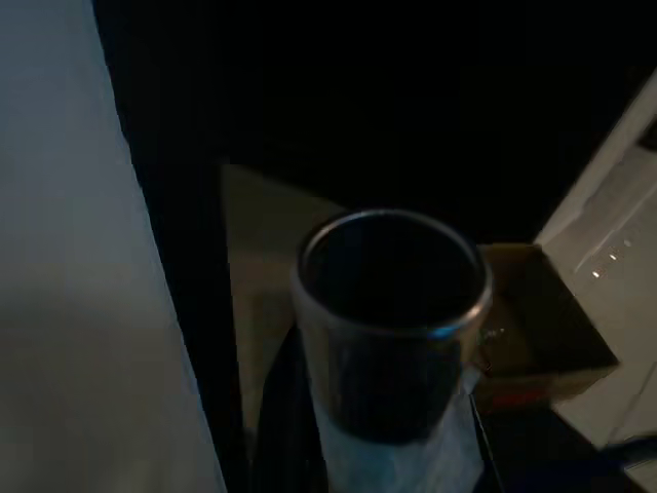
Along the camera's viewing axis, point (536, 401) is 77.8 centimetres out.
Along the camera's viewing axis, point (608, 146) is 77.5 centimetres out.
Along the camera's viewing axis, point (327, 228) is 6.6 centimetres out.
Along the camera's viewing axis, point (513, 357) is 85.2 centimetres out.
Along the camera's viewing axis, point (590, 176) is 82.3 centimetres out.
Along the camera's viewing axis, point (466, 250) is 6.6 centimetres out.
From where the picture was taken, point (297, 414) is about 6.7 centimetres away.
